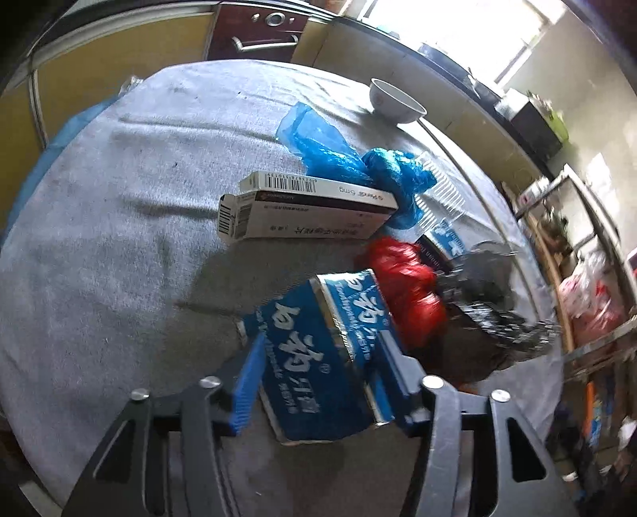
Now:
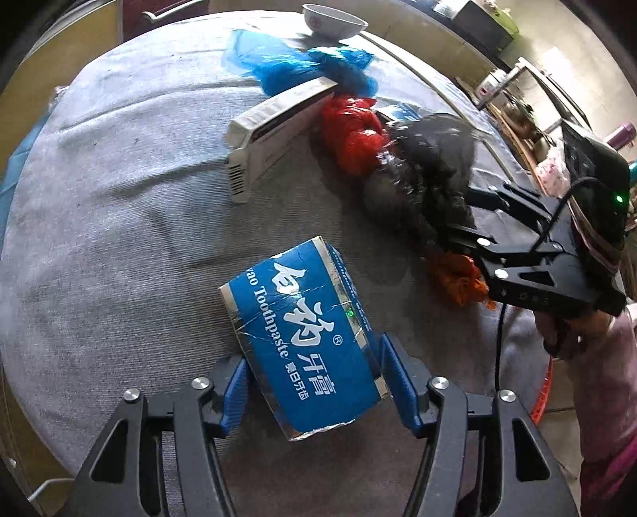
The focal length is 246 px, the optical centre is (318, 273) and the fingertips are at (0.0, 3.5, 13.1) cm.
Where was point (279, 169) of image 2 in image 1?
[285, 245]
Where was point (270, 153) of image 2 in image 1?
[278, 225]
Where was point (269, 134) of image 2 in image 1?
[282, 205]
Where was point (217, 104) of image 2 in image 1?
[258, 157]
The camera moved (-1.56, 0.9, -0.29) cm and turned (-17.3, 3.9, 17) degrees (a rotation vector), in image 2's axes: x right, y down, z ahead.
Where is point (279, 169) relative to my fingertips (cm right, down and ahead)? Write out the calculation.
Same point in image 1: (285, 245)
Lens distortion: too large to triangulate
Depth ≈ 15.8 cm
Right of the camera ≈ -2.7 cm
Down from the camera ≈ -7.2 cm
From the fingertips = (right, down, depth) - fingertips = (-2.7, -7.2, 15.8) - (0.0, 3.5, 13.1) = (-2.7, -10.7, 2.7) cm
Would the fingertips close on that exact spot? no
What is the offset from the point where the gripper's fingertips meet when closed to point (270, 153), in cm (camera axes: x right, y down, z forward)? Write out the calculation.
Same point in image 1: (278, 225)
Lens distortion: too large to triangulate
Depth ≈ 14.1 cm
Right of the camera ≈ -3.1 cm
Down from the camera ≈ -7.6 cm
From the fingertips = (right, down, depth) - fingertips = (-3.1, -7.6, 14.1) - (0.0, 3.5, 13.1) = (-3.1, -11.1, 1.0) cm
Would the fingertips close on that exact spot? no
